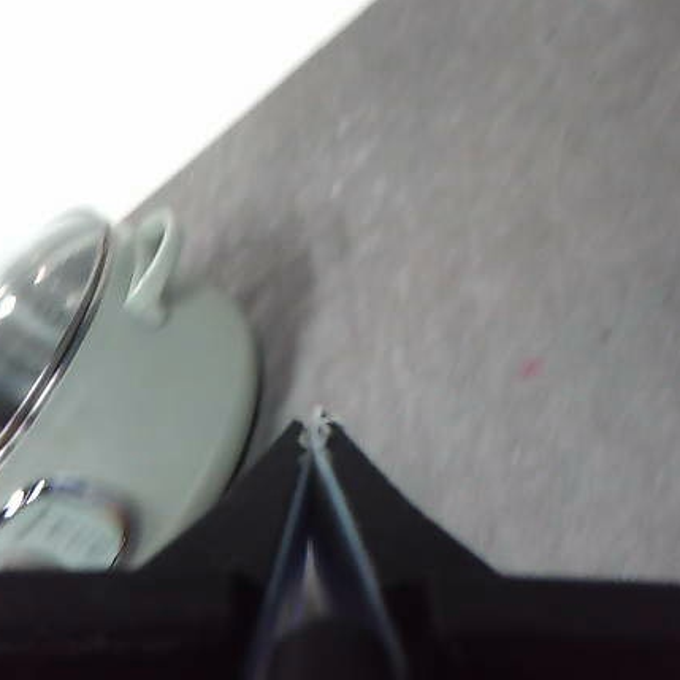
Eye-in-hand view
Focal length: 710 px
lateral correction for the pot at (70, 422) (centimetres): left by 12.4
the pot forward distance from tips along the gripper's axis (centimetres): 19.6
